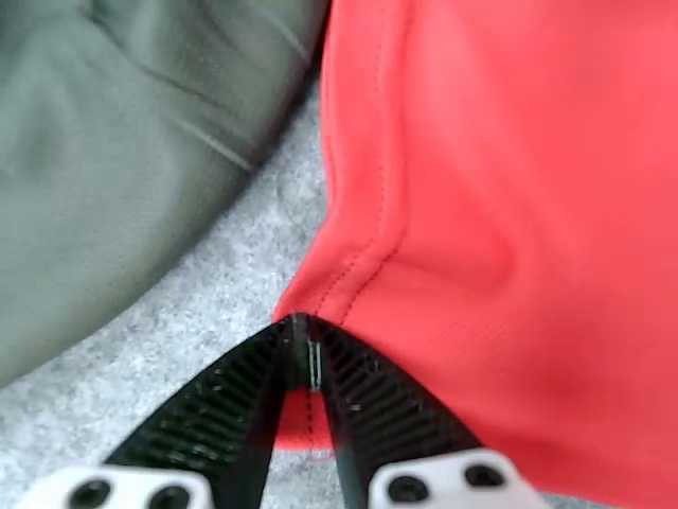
Q: I need to know which of the red shirt at (x=509, y=212) and the point at (x=257, y=77) is farther from the camera.
A: red shirt at (x=509, y=212)
Q: The point at (x=356, y=281) — depth? Use millimeters.
A: 144
Q: Determine the distance from the point at (x=111, y=59) to the red shirt at (x=509, y=212). Use millimeters.
A: 114
Q: Estimate depth: the point at (x=127, y=205). Use millimeters.
A: 138
